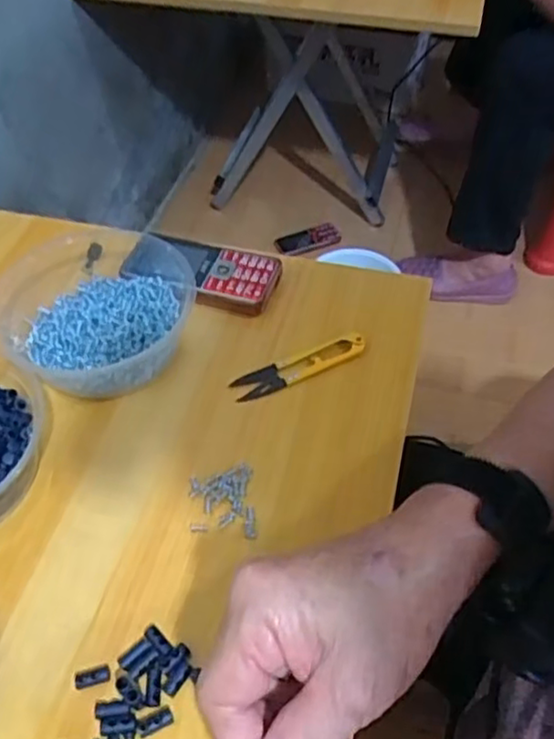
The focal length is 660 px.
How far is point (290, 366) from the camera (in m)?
0.49
